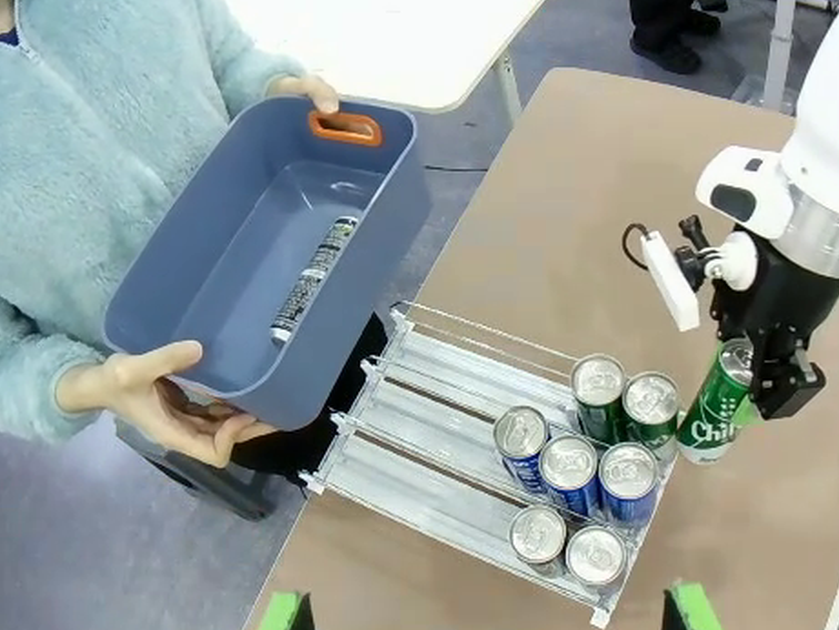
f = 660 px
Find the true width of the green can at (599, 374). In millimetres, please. About 41 mm.
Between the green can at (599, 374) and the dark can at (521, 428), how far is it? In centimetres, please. About 8.8 cm.
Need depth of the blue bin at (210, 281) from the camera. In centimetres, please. About 60.9 cm.
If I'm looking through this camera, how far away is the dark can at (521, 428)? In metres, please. About 0.593 m.
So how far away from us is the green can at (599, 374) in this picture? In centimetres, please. About 59.8 cm.
